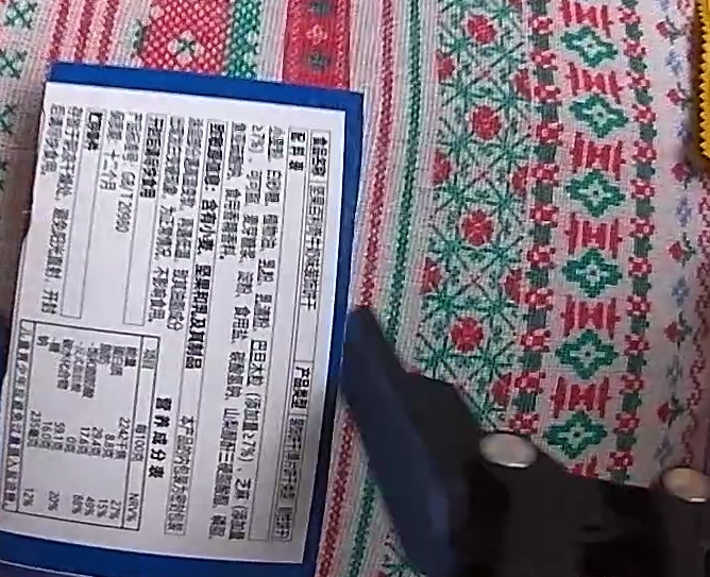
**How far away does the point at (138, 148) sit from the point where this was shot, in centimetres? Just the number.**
10.3

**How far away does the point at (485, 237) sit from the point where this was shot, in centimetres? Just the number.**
13.9

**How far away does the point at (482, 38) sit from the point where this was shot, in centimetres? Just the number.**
14.0

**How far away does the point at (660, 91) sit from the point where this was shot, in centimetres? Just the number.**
15.2

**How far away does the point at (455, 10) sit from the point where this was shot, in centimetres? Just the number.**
13.8

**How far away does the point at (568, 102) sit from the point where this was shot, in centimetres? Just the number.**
14.4

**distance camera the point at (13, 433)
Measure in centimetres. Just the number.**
9.7

